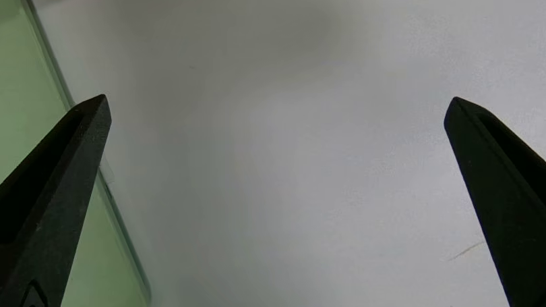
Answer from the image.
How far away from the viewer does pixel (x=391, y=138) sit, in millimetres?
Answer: about 241 millimetres
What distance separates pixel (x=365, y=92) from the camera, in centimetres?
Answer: about 23.5 centimetres
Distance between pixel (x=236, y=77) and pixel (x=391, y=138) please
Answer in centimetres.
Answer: about 9.0 centimetres
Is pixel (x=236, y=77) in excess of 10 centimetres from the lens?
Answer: yes
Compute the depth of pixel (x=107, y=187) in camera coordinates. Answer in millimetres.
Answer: about 277 millimetres
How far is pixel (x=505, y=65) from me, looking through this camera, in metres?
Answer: about 0.221 metres
